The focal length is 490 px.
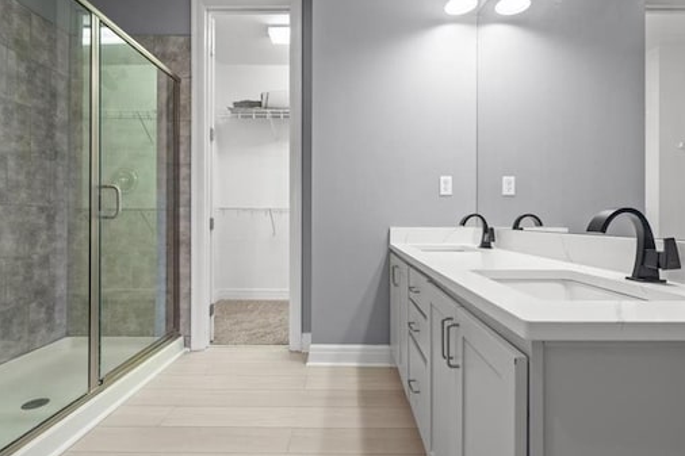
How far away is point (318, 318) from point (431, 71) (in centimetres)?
162

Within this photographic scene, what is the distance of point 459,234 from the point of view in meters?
2.84

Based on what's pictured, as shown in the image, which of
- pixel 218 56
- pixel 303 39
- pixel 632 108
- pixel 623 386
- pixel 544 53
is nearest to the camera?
pixel 623 386

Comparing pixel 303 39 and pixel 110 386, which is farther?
pixel 303 39

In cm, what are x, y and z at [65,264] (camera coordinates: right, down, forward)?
(-130, 17, 229)

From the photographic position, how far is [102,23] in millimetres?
2417

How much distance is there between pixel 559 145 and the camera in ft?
6.31

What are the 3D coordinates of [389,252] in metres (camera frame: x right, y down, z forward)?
(0.28, 0.14, 2.87)

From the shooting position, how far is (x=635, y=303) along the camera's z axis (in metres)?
0.83

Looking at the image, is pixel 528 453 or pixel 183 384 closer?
pixel 528 453

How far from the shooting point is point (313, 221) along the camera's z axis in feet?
9.51

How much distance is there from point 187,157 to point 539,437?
2927mm

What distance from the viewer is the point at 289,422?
209 centimetres

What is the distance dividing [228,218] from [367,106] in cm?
274

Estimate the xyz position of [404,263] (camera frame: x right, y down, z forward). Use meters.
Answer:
(0.28, 0.16, 2.24)

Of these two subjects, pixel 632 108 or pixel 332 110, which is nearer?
pixel 632 108

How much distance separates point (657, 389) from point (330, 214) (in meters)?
2.28

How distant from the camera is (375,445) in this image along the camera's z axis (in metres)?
1.87

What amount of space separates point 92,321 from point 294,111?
5.55 ft

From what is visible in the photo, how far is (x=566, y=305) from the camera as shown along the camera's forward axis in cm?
80

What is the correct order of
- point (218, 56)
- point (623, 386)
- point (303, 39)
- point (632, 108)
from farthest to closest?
point (218, 56)
point (303, 39)
point (632, 108)
point (623, 386)

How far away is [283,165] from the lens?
5.10 meters

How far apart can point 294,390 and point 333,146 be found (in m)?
1.38
